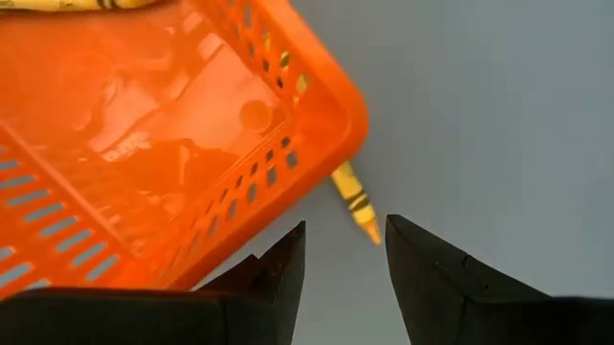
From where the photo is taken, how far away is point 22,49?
0.367 feet

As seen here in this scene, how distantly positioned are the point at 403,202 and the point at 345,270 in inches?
1.52

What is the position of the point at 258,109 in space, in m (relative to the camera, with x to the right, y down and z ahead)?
(-0.020, -0.025, 0.119)

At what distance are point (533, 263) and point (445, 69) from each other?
0.310 ft

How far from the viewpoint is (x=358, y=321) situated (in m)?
0.140

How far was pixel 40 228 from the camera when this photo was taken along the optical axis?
0.368 ft

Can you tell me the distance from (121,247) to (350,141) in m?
0.111

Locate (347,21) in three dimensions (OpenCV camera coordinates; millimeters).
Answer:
(14, -59, 117)

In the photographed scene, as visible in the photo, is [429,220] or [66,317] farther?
[429,220]

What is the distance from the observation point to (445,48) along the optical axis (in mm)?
120

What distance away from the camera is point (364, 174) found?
128 mm

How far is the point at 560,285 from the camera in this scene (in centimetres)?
13.9

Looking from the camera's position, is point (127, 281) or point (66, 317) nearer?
point (66, 317)

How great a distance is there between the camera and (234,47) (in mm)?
114

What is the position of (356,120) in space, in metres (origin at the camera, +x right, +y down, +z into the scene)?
(0.010, -0.012, 0.066)

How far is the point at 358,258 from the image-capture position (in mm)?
134

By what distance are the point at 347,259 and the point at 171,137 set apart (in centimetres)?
8.8

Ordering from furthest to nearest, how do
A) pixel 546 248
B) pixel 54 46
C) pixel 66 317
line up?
pixel 546 248
pixel 54 46
pixel 66 317

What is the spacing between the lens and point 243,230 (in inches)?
2.92

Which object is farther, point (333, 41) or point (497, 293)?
point (333, 41)

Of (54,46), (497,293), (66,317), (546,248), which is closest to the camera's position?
(66,317)

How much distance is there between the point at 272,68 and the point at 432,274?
80 mm

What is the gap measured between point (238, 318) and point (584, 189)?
6.20 inches
